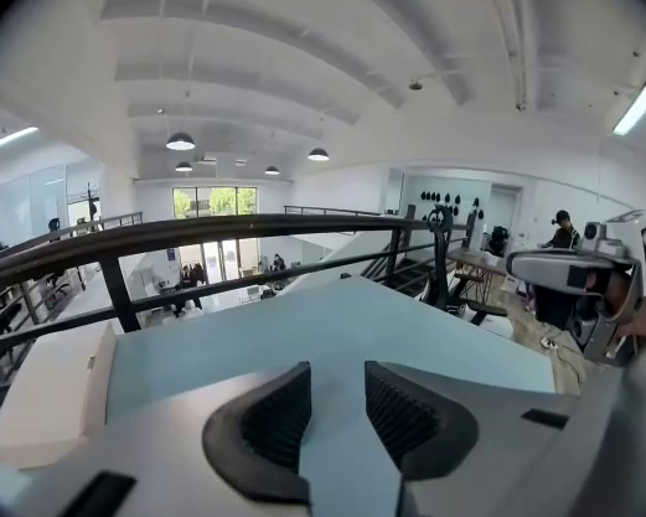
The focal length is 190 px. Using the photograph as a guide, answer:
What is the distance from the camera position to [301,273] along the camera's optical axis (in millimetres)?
809

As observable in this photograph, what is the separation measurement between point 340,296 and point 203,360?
18.01 inches

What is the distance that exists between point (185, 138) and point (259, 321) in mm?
3774

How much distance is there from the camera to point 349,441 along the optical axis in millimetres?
191

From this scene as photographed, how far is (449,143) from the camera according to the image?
3.036 m

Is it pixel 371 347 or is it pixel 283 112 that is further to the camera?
pixel 283 112

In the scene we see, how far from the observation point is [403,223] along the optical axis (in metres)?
1.165

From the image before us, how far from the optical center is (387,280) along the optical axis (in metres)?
1.293

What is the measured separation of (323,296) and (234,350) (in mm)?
347

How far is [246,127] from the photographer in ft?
15.597

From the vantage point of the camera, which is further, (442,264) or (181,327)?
(442,264)

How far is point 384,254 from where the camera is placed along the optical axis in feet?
3.885

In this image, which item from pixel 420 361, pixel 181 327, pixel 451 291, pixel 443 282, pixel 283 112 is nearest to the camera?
pixel 420 361

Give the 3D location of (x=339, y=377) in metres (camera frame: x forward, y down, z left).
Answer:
(0.311, 0.225, -0.028)

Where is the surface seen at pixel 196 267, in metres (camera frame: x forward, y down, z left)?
(6.354, 0.255, 4.742)

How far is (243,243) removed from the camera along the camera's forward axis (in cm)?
754.4

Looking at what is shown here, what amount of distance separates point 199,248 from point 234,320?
24.755 ft

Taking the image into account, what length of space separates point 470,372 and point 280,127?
20.135 feet

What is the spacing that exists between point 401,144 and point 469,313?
4321mm

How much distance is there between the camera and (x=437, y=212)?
1.043 metres

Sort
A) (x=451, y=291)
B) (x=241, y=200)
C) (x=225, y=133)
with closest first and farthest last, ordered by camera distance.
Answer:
(x=451, y=291)
(x=225, y=133)
(x=241, y=200)

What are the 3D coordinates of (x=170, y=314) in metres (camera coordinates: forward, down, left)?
(4.497, 1.521, 4.456)

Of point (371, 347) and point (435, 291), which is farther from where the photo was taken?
point (435, 291)
